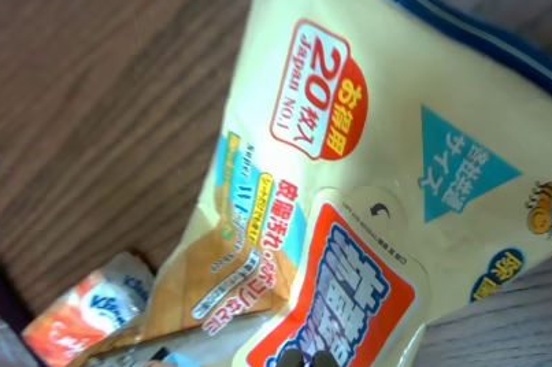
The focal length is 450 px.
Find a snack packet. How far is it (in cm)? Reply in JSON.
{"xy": [97, 307], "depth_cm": 20.4}
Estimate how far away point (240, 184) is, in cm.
16.4
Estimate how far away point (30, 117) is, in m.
0.21
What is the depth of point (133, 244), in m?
0.22
